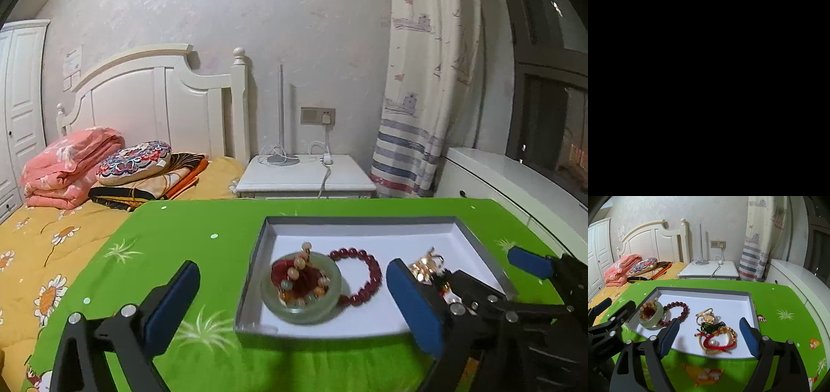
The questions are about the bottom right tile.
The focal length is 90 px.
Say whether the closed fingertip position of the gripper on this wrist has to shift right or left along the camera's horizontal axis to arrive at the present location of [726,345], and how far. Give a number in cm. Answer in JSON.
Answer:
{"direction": "right", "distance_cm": 3.0}

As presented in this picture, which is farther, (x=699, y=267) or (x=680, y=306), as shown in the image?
(x=699, y=267)

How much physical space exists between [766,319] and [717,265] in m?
0.814

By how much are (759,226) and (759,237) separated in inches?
3.78

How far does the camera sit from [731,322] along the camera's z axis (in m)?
0.198

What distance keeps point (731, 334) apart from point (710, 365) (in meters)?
0.069

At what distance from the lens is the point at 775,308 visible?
0.717ft

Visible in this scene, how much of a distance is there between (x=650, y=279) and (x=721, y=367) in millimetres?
899

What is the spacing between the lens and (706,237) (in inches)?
35.92

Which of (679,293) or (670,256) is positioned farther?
(670,256)

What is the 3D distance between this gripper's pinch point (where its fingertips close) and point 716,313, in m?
0.091

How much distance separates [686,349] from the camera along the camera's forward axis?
149 mm

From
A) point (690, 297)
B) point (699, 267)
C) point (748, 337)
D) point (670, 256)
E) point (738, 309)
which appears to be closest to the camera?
point (748, 337)

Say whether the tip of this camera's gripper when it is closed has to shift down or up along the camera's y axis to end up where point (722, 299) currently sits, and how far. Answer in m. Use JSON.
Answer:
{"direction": "up", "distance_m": 0.027}

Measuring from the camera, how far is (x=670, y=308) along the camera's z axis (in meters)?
0.236

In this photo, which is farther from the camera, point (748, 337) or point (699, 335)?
point (699, 335)

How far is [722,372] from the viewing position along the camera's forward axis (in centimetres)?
11.3

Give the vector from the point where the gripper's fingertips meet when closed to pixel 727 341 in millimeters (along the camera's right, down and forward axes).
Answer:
(33, 51, 31)

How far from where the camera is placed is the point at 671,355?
0.137m

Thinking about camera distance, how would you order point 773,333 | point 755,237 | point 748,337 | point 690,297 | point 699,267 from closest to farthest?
point 748,337, point 773,333, point 690,297, point 755,237, point 699,267

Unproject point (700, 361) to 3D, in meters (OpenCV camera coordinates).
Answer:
(-0.016, 0.113, 0.131)

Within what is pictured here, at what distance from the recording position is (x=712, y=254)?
3.393 feet

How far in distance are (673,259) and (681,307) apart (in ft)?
3.453

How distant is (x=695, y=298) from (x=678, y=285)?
0.118 metres

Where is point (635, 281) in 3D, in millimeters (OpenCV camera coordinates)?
(-735, -145, 708)

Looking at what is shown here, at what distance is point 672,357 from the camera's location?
0.134 m

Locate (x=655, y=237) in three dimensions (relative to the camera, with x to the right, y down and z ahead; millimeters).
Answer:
(-702, -764, 889)
